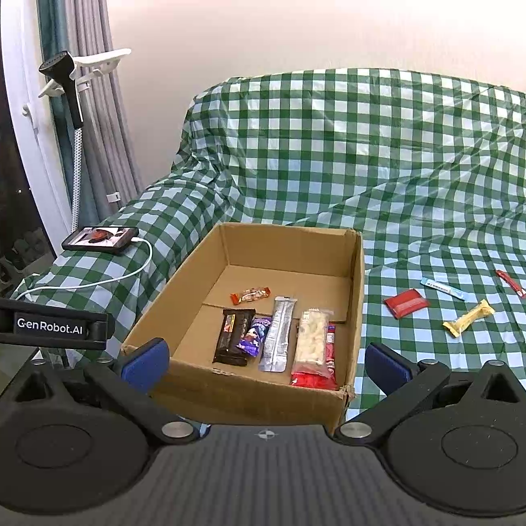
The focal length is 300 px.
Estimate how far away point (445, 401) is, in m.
0.075
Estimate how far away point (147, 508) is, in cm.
3.4
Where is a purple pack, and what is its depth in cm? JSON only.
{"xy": [253, 336], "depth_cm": 42.1}
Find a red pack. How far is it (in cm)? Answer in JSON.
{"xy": [317, 374], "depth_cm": 37.3}
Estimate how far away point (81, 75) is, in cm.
62.7
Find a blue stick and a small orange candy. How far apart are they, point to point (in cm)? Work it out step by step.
Blue stick: at (442, 288), depth ≈ 53.9 cm
Small orange candy: at (250, 294), depth ≈ 53.7 cm
Difference across the image ≈ 38.3 cm
Depth difference = 53.9 - 53.7 = 0.2 cm
Total distance = √(difference across the image² + depth difference²) = √(38.3² + 0.2²) = 38.3 cm
